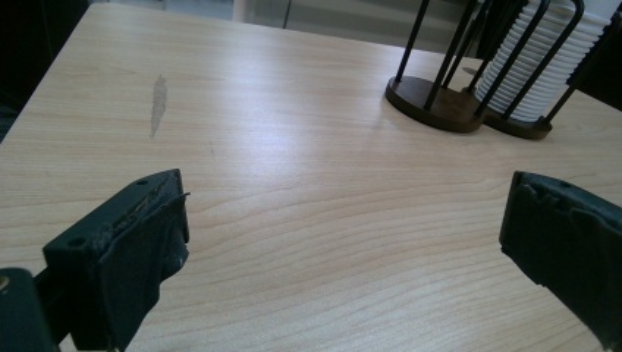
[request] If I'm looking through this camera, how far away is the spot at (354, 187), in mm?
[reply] 208 mm
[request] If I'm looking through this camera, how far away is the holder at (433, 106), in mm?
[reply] 321 mm
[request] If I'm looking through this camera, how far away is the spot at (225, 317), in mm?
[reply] 124 mm
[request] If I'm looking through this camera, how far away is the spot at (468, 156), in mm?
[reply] 282 mm
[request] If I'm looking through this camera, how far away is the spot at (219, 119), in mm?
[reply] 234 mm
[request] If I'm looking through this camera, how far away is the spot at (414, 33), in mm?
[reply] 328 mm
